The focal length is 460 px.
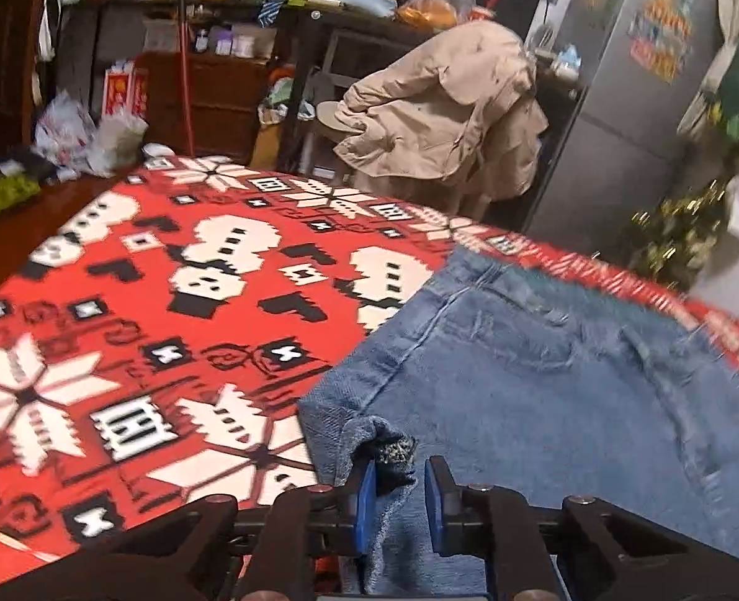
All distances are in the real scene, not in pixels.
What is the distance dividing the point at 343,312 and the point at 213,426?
12.9cm

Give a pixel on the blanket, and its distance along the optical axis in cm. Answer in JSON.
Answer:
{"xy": [155, 331], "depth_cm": 24.9}

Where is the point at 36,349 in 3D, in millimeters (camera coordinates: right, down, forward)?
(-189, 21, 211)

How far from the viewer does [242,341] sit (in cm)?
26.2

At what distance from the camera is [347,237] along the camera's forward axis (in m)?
0.404

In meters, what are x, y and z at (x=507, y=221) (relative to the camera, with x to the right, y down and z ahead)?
(0.545, -0.326, 1.781)

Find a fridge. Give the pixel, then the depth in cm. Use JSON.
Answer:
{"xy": [627, 107], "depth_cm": 138.2}

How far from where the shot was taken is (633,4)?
1.163m

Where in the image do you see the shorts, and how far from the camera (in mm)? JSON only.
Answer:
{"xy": [559, 386], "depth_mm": 281}

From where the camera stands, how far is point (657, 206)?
62.13 inches

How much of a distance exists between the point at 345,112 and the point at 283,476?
3.544ft

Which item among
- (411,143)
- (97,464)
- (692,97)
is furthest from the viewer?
(692,97)

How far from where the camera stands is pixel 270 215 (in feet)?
1.328

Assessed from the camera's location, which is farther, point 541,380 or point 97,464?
point 541,380

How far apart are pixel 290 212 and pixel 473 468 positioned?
0.958 ft

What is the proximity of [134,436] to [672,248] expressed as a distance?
1665 mm

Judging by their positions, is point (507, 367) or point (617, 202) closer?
point (507, 367)

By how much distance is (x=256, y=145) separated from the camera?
1692mm

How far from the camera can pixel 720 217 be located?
4.006 ft

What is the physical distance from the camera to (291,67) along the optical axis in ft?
5.292
